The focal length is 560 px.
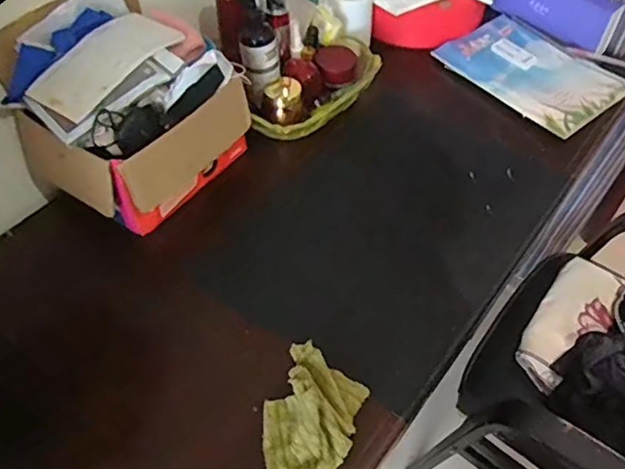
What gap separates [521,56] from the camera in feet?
3.280

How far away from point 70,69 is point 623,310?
3.285ft

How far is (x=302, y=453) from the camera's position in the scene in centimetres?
58.3

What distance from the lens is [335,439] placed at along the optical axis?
1.910ft

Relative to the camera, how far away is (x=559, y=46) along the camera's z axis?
1012mm

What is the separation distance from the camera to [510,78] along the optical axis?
0.960m

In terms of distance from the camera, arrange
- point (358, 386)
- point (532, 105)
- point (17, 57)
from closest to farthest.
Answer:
point (358, 386)
point (17, 57)
point (532, 105)

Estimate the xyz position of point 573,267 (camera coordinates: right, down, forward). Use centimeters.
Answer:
(52.9, 6.8, 108.1)

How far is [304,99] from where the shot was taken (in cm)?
87.3

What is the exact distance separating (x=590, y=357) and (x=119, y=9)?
88.5 cm

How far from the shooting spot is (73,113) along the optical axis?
0.684m

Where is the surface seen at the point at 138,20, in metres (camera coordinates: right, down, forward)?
(-0.222, -0.274, 0.761)

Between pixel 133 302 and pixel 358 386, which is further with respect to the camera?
pixel 133 302

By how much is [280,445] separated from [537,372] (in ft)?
1.889

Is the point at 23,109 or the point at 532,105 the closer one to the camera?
the point at 23,109

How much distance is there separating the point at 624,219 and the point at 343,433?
779 mm

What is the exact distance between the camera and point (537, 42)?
101.5 cm

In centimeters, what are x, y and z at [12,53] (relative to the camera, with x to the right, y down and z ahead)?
(-34.8, -20.9, 70.0)

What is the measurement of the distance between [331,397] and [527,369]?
52.2 centimetres

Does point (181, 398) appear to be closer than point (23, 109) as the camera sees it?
No

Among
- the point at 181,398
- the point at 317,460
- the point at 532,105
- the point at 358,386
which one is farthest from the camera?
the point at 532,105

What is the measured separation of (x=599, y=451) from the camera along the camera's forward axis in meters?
0.744

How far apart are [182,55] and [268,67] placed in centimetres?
15.9
